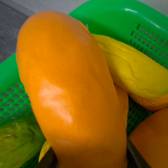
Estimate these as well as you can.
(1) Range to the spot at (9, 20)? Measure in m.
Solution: 0.268 meters
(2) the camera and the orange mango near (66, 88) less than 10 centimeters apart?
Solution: yes
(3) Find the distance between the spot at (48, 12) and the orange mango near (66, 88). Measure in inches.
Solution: 2.0 inches
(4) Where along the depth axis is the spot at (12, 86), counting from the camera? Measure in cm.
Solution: 11.3 centimeters
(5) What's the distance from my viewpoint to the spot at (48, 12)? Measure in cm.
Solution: 6.9 centimeters
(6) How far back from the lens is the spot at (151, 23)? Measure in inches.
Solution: 4.1 inches
